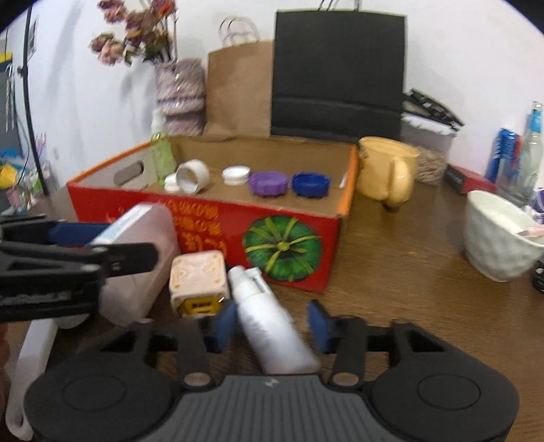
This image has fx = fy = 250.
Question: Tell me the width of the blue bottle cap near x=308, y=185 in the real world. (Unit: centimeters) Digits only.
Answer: 5.2

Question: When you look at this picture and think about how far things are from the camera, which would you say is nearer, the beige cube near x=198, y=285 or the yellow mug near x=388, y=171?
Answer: beige cube

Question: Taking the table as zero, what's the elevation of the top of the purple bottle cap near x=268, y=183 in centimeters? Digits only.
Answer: 2.4

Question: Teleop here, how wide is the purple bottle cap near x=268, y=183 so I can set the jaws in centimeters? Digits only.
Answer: 5.3

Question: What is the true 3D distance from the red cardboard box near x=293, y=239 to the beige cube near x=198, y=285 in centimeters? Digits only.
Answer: 7.2

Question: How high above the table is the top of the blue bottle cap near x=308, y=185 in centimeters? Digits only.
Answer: 2.3

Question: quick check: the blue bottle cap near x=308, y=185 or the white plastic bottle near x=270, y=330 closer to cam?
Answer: white plastic bottle

